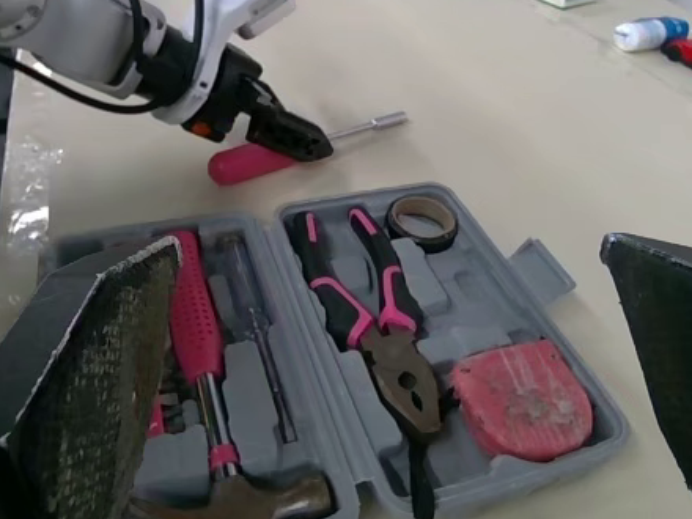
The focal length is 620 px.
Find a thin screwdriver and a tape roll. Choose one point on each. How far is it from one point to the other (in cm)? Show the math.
Thin screwdriver: pixel (236, 164), depth: about 41.0 cm
Tape roll: pixel (419, 206), depth: about 38.2 cm
Difference in the image plane: about 12.1 cm
Depth difference = 41.0 - 38.2 = 2.8 cm
Straight-line distance = sqrt(difference in the image plane^2 + depth difference^2) = sqrt(12.1^2 + 2.8^2) = 12.4 cm
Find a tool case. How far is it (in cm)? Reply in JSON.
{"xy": [482, 298], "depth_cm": 32.6}
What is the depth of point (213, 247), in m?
0.353
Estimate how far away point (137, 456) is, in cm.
8.0
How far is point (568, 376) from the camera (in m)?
0.284
